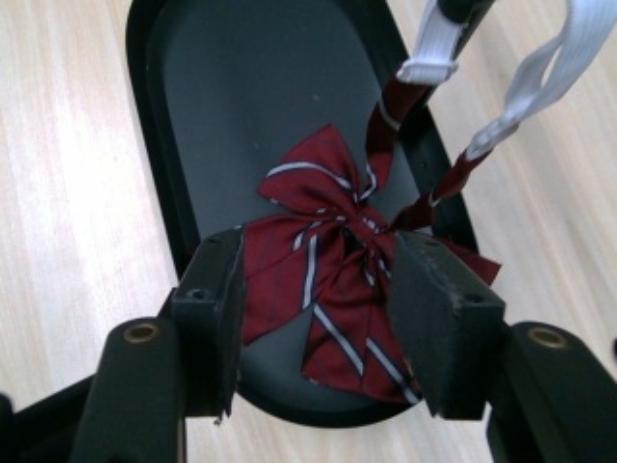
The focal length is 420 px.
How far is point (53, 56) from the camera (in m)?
0.28
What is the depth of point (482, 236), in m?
0.25
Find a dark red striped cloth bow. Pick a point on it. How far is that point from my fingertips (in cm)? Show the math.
Where the fingertips would meet: at (310, 255), depth ~ 11.2 cm
Dark red striped cloth bow: at (319, 249), depth ~ 23.8 cm
Ahead = object depth - fingertip depth = 23.8 - 11.2 = 12.6 cm
Right of the fingertips ~ 1.5 cm
Down from the fingertips ~ 0.4 cm
Distance = sqrt(ahead**2 + right**2 + down**2) = sqrt(12.6**2 + 1.5**2 + 0.4**2) = 12.7 cm
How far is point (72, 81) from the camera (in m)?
0.27
